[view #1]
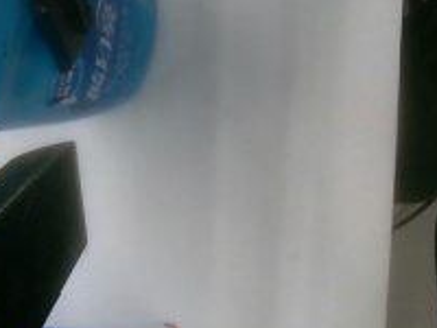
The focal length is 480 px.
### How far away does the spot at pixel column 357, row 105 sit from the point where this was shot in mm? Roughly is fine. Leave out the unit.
283

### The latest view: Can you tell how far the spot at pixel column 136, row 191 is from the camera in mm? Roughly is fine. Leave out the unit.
318

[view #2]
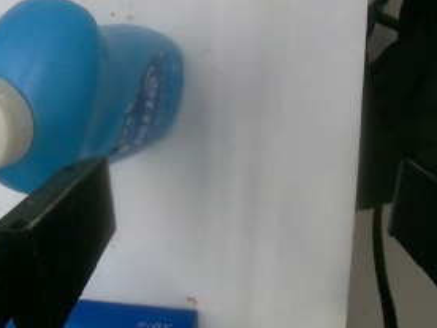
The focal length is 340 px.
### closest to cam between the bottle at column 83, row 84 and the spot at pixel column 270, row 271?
bottle at column 83, row 84

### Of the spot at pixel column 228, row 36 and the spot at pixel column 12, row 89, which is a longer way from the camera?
spot at pixel column 228, row 36

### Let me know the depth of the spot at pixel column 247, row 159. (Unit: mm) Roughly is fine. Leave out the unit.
295

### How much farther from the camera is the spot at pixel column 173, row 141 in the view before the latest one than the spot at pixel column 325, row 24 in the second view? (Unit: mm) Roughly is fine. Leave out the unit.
44

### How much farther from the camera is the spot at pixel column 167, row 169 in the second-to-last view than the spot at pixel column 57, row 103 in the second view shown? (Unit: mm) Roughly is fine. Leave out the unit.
183

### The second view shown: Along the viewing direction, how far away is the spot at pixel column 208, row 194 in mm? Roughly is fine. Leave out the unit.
307

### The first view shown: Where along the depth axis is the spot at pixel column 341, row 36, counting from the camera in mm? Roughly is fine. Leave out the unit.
274

